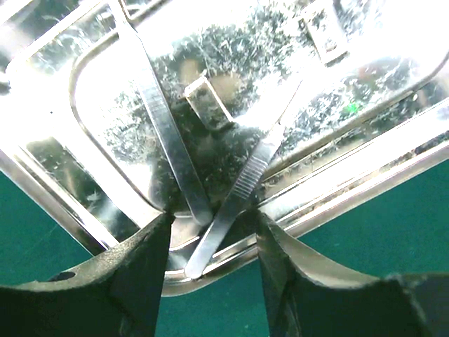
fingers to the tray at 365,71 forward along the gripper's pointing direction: 0.039 meters
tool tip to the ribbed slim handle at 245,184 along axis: 0.010 meters
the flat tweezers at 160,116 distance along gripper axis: 0.028 meters
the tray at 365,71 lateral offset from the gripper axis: 0.073 meters right
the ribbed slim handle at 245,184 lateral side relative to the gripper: right
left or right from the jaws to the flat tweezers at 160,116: left
